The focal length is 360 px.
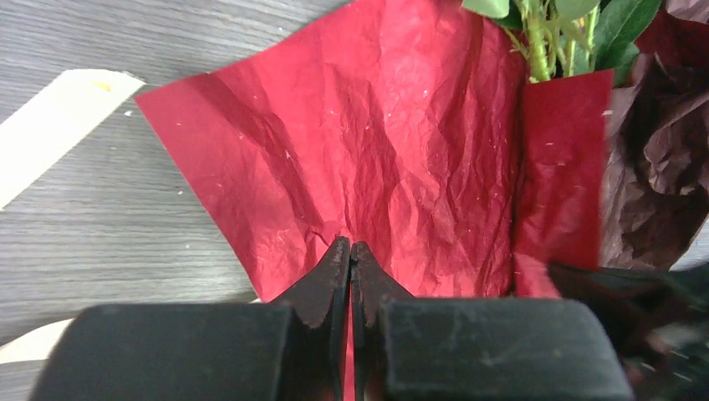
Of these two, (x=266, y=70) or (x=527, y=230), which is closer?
(x=266, y=70)

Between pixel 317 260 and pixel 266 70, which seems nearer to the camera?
pixel 266 70

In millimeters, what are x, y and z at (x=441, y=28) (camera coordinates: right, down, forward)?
(54, -109, 224)

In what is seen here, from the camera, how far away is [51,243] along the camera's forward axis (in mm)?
173

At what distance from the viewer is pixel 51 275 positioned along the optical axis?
0.576ft

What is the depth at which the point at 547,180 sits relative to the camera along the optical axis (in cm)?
25.2

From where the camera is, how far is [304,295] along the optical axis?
0.279 feet

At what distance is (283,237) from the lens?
8.44 inches

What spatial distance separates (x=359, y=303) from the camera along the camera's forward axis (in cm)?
8.1

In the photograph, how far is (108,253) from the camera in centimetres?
18.3

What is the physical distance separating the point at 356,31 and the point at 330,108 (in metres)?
0.046

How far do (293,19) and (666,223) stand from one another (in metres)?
0.328

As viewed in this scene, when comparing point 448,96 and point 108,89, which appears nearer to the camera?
point 108,89

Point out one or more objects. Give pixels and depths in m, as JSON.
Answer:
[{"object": "wrapping paper", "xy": [376, 142], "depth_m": 0.227}]

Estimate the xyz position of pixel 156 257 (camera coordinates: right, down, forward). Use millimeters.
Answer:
(-106, 29, 193)

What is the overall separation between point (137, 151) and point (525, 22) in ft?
0.786

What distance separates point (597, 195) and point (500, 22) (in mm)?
128

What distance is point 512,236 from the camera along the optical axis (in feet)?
0.956
